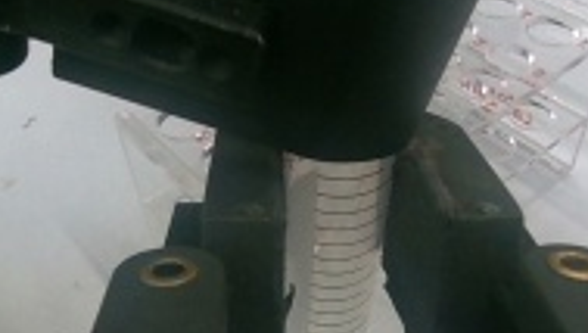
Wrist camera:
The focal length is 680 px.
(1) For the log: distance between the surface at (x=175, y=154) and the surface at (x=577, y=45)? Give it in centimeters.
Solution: 14 centimeters
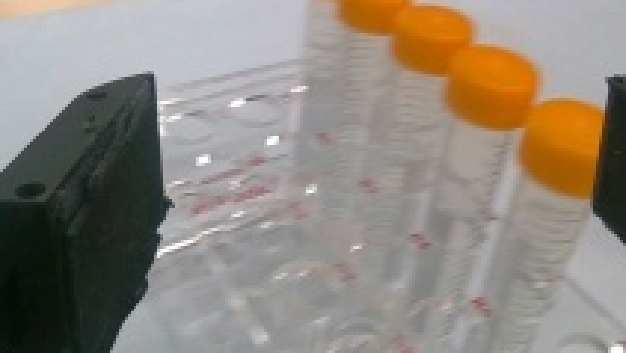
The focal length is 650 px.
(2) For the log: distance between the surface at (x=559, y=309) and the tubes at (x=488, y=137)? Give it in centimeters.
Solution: 13 centimeters
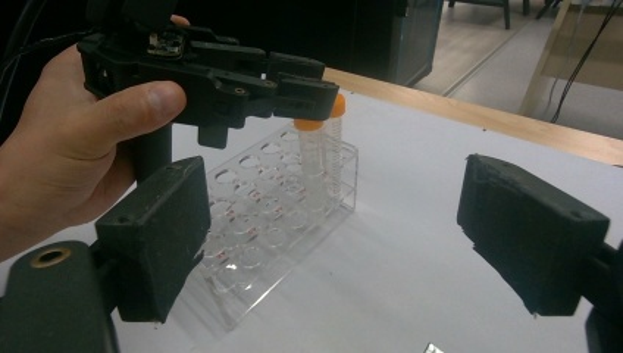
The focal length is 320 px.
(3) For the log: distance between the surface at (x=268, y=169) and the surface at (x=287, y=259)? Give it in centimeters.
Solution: 8 centimeters
